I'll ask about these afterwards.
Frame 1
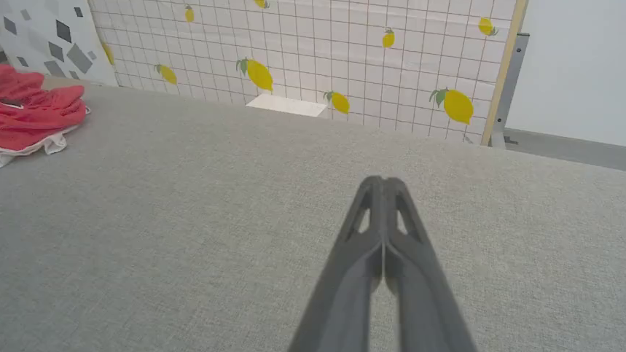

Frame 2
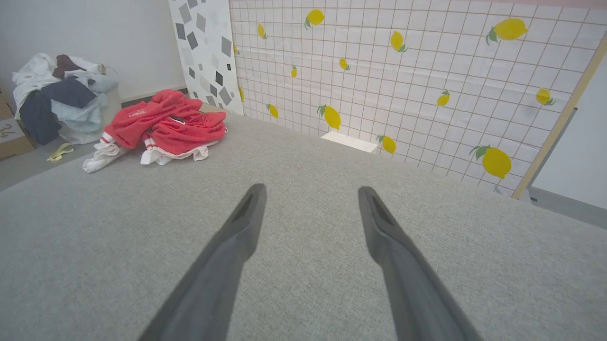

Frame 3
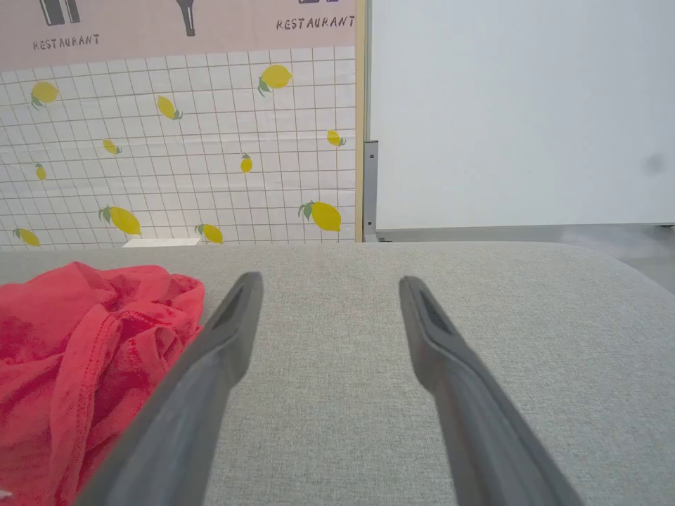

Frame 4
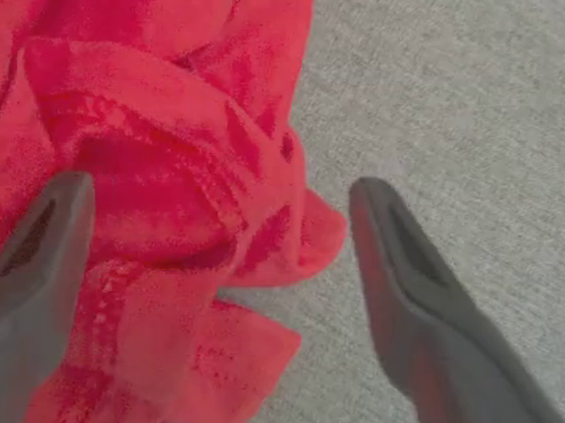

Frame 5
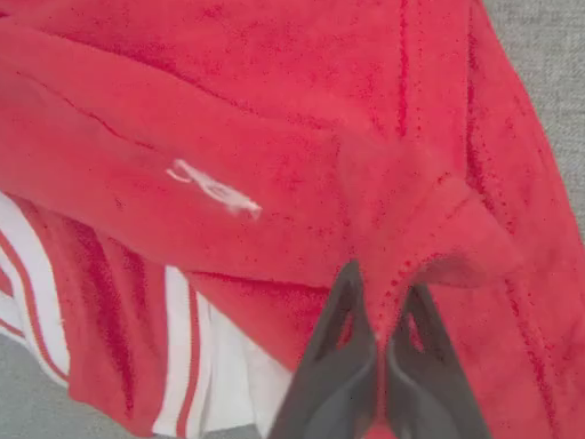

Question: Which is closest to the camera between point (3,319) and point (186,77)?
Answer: Point (186,77)

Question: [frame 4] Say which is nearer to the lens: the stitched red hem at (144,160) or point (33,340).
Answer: Point (33,340)

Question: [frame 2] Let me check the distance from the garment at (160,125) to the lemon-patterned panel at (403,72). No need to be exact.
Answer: ~72 centimetres

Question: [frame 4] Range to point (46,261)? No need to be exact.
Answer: ~8 centimetres

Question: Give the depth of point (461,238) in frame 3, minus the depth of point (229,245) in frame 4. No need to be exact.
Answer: 109 centimetres

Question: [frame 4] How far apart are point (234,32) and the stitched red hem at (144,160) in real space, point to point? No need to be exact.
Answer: ~4 centimetres

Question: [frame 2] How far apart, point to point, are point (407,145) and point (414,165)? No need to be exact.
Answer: ~8 centimetres

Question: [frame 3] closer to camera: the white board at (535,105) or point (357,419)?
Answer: Point (357,419)

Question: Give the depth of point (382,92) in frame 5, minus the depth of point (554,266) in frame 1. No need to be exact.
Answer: -14 centimetres

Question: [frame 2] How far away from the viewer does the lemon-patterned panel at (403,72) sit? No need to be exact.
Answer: ~75 centimetres

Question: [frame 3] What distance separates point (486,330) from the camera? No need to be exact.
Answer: ~30 centimetres

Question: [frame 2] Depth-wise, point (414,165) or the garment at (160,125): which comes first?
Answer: The garment at (160,125)

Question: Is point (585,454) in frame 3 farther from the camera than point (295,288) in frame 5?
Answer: Yes

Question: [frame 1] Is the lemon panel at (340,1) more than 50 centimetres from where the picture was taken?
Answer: Yes

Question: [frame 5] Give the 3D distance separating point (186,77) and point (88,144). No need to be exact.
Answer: ~3 centimetres

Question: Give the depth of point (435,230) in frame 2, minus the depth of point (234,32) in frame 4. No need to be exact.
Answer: 11 centimetres

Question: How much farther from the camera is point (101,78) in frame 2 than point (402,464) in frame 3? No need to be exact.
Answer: 93 centimetres

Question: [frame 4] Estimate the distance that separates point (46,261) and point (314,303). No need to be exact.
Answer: ~10 centimetres

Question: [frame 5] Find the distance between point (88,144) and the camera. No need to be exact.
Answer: ~16 centimetres

